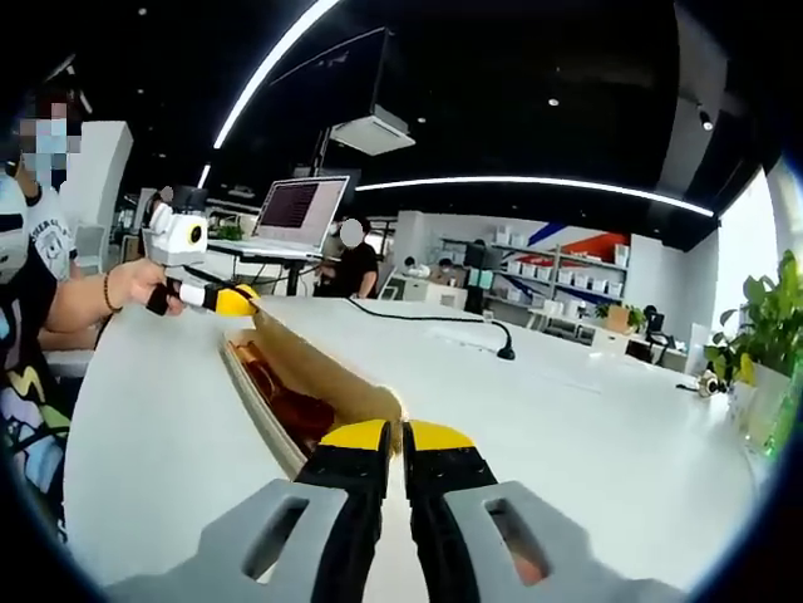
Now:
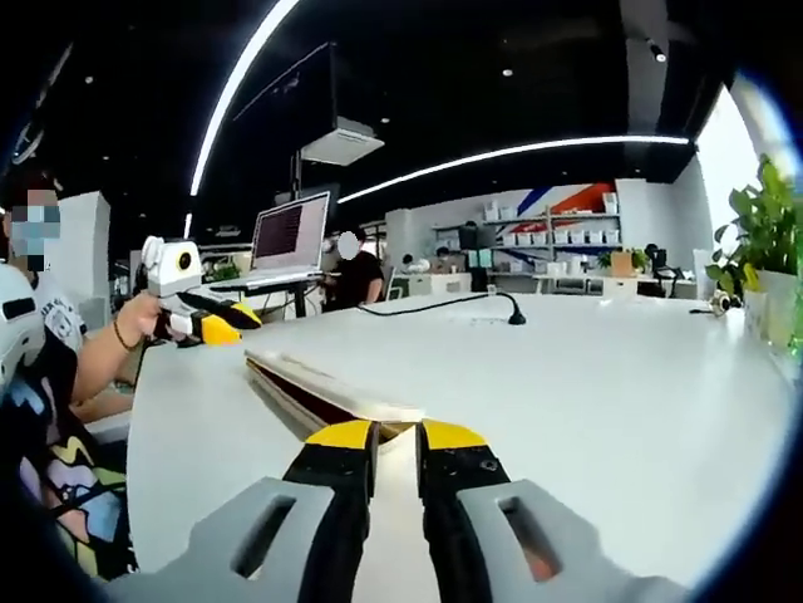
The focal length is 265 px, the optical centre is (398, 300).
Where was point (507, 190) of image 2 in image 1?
[524, 218]
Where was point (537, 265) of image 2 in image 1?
[535, 299]
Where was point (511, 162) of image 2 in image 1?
[535, 192]
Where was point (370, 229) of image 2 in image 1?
[378, 223]
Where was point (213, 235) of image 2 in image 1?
[226, 192]
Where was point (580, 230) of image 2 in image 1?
[584, 275]
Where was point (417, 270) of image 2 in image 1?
[416, 275]
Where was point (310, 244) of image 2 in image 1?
[317, 224]
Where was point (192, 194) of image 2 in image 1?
[215, 146]
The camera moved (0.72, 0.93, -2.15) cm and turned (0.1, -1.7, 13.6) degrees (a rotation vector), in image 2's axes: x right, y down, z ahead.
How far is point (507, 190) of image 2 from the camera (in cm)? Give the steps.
Same point in image 1: (524, 218)
Lens distortion: too large to triangulate
Depth by eye ≈ 489.3 cm
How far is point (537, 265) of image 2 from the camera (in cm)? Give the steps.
Same point in image 1: (535, 299)
Lens distortion: too large to triangulate
Depth by eye ≈ 453.9 cm
